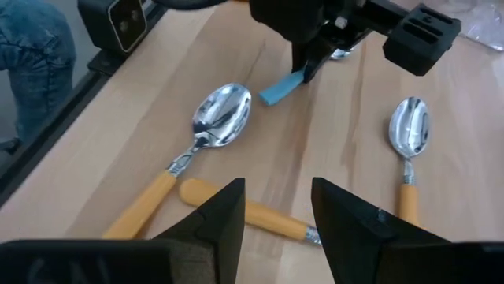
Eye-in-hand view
the spoon at <221, 115> left/right of gripper: left
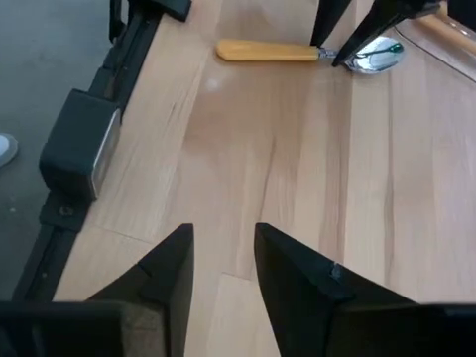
the orange handle at <235, 50> left/right of gripper: right
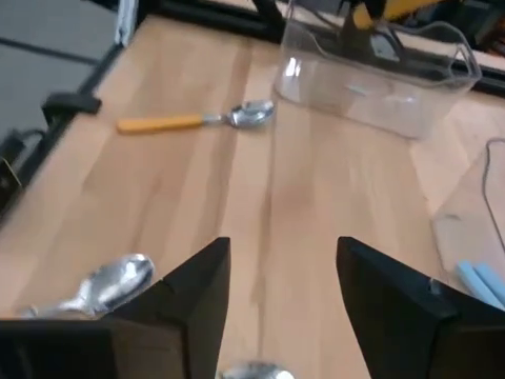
the orange handle at <146, 125> left/right of gripper: left
